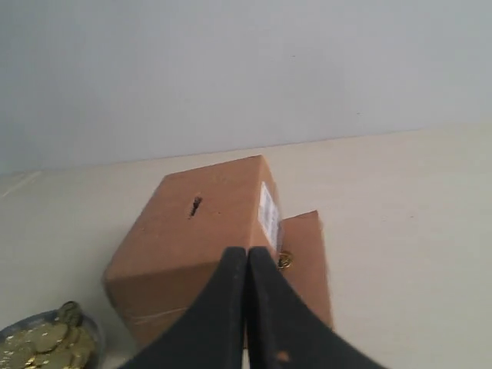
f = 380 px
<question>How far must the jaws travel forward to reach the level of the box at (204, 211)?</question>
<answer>Along the gripper's pointing direction, the box at (204, 211) lies ahead of the fingertips by 236 mm.</answer>
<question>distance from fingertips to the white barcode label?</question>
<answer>The gap between the jaw tips and the white barcode label is about 275 mm.</answer>
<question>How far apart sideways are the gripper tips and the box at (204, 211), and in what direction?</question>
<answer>The lateral move that lines the hand up with the box at (204, 211) is 37 mm to the left.</answer>
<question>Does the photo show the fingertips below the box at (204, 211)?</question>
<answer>Yes.</answer>
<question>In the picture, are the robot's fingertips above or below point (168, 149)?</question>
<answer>The robot's fingertips appear below point (168, 149) in the picture.</answer>
